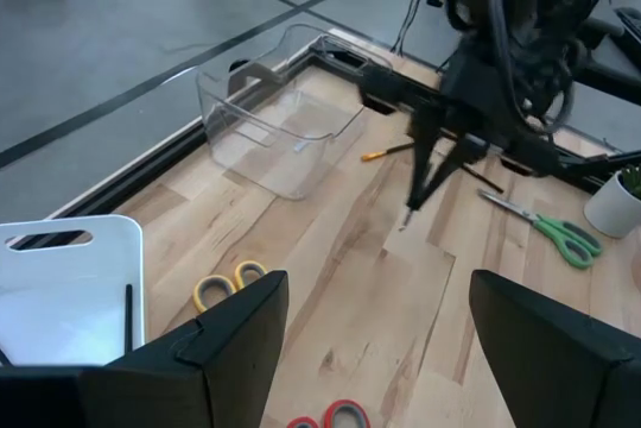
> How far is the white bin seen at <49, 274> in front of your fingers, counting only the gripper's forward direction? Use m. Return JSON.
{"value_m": 0.198}
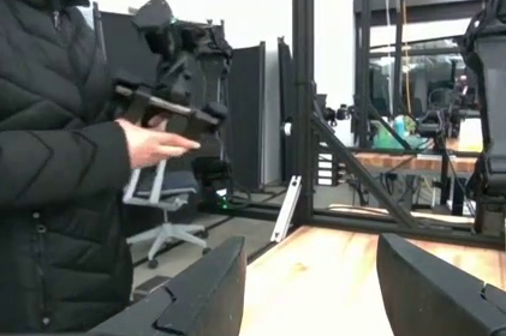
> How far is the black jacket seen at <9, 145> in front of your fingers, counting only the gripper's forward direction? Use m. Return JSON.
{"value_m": 0.316}
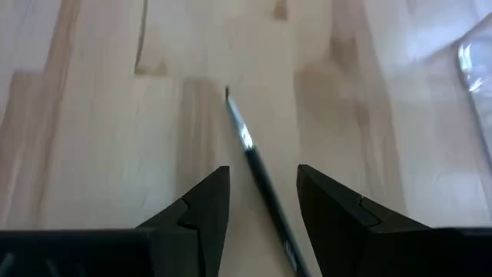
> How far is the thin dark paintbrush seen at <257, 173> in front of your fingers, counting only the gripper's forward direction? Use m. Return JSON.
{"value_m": 0.018}
